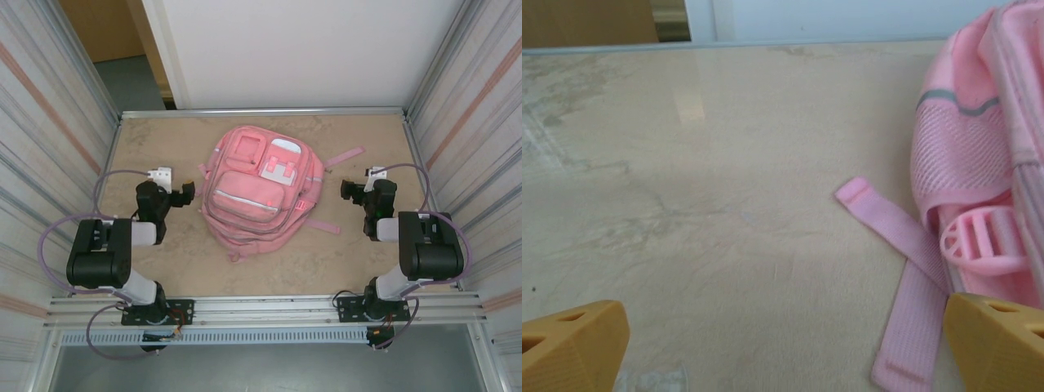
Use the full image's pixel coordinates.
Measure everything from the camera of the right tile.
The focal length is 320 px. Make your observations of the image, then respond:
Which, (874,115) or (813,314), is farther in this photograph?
(874,115)

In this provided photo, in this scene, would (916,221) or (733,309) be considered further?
(916,221)

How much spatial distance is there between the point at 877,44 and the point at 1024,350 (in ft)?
1.302

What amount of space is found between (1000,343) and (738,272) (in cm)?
13.6

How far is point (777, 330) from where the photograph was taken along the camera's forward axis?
164mm

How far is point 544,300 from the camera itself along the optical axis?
0.565 ft

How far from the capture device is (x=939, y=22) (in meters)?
0.469

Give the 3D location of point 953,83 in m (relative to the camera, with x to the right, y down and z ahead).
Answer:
(0.122, -0.077, 0.221)

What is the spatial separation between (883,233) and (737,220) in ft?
0.312

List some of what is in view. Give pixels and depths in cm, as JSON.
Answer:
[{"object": "strap", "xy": [913, 278], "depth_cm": 18.4}]

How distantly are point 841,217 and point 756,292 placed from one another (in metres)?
0.076

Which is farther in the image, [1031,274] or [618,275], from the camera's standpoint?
[618,275]

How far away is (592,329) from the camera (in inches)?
3.11

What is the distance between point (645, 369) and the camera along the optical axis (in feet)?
0.495

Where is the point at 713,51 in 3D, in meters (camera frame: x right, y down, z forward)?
(-0.078, -0.166, 0.370)

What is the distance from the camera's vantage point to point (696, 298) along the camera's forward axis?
0.573 ft

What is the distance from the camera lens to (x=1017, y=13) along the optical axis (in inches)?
9.12

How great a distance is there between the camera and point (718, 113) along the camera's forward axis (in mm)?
289
